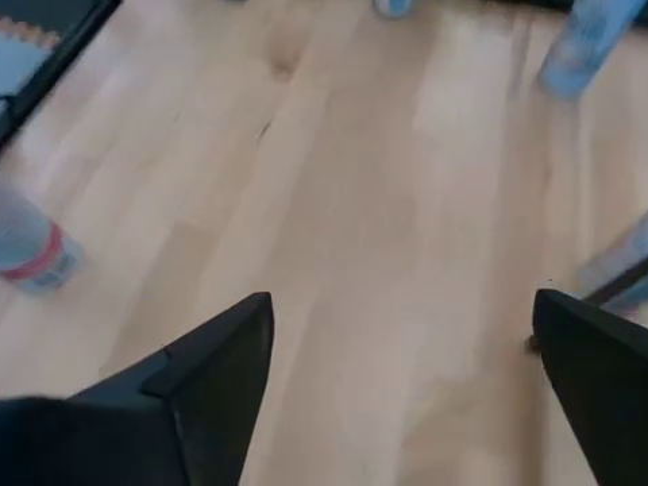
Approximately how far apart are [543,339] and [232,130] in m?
0.403

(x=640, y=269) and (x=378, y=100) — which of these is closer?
(x=640, y=269)

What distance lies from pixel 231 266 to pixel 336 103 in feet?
0.686

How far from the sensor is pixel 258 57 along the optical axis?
495 millimetres

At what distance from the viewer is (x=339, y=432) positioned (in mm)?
323

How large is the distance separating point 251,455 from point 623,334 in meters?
0.296

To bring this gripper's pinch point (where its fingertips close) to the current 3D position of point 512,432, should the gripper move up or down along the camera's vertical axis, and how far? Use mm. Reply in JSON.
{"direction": "down", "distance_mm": 125}

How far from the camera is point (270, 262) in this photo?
384mm

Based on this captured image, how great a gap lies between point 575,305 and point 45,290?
396 millimetres

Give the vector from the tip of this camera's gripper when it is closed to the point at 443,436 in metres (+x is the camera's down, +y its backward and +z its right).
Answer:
(0.126, -0.212, 0.071)

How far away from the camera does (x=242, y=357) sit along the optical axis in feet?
0.280

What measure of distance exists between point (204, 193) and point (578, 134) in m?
0.390

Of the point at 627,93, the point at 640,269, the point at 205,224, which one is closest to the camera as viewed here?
the point at 640,269

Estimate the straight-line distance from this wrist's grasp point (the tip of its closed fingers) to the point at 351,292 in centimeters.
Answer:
26.4

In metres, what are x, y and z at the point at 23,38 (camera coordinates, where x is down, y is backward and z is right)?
(-0.230, -0.512, -0.336)

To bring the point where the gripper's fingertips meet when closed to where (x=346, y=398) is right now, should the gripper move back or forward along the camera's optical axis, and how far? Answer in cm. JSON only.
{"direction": "forward", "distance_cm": 22.5}

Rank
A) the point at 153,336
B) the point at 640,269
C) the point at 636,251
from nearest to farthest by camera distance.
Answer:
the point at 640,269 < the point at 636,251 < the point at 153,336

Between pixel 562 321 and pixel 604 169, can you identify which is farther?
pixel 604 169

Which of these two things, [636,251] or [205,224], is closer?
[636,251]

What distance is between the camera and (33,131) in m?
0.448

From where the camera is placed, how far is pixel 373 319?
14.20 inches

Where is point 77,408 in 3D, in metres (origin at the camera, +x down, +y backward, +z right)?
(0.017, -0.045, -0.025)

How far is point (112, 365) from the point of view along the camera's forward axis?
13.65 inches

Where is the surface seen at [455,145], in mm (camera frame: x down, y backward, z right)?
(-100, -440, 135)

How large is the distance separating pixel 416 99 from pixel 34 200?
0.384m

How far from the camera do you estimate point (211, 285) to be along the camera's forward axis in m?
0.375

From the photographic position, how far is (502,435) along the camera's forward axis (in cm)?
32.0
